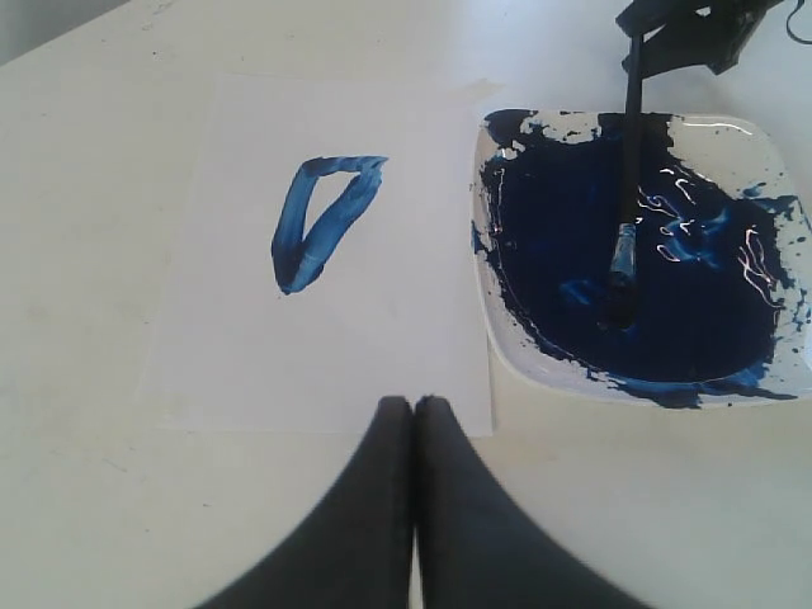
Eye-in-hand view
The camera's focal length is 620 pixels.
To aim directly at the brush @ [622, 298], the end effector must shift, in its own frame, down.
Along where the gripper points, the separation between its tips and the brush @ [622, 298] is 27.4 cm.
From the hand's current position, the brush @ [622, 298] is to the right.
